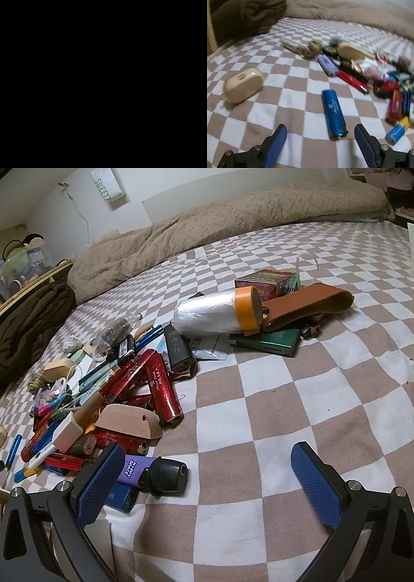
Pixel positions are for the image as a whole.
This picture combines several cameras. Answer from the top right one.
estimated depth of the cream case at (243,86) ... 139 millimeters
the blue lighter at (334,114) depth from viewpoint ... 129 millimeters
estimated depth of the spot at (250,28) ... 374 millimeters
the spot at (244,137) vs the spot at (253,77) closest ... The spot at (244,137)
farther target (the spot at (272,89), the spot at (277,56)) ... The spot at (277,56)
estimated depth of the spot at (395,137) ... 99 millimeters
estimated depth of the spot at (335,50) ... 297 millimeters
